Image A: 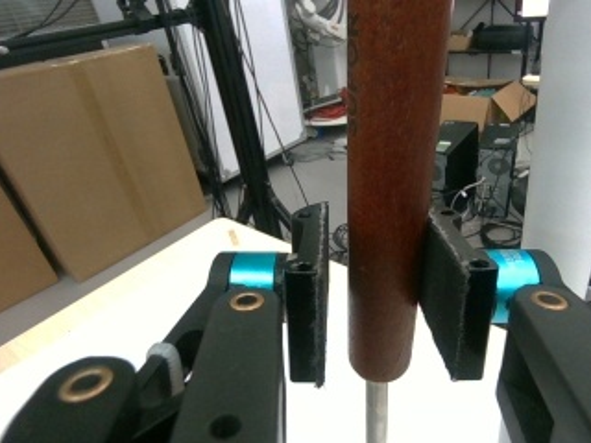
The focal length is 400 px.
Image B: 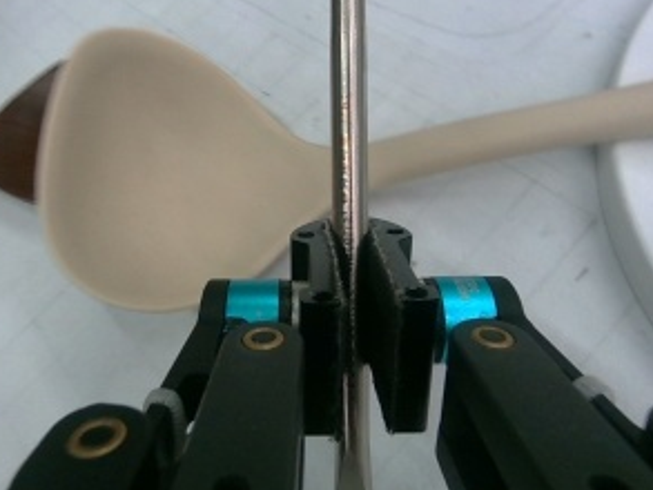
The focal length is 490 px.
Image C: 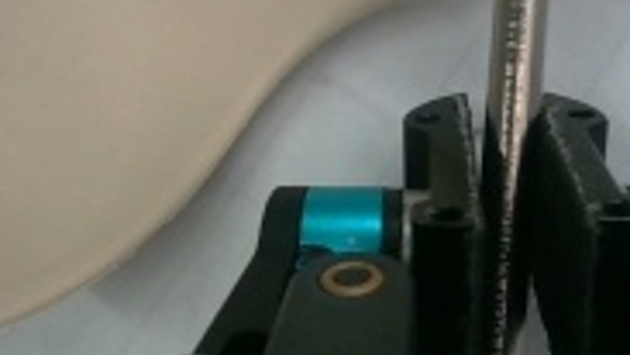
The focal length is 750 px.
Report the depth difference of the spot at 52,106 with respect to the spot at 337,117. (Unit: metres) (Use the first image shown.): -1.24 metres
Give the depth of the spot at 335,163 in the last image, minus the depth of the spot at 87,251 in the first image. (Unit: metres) -1.79 metres
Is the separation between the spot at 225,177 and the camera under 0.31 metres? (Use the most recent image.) yes
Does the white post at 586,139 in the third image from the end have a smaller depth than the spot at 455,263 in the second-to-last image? yes
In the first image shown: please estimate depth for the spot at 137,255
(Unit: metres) 2.05 metres
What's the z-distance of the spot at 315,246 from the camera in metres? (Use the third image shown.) 0.08 metres
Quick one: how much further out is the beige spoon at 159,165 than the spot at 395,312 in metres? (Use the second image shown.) 0.07 metres
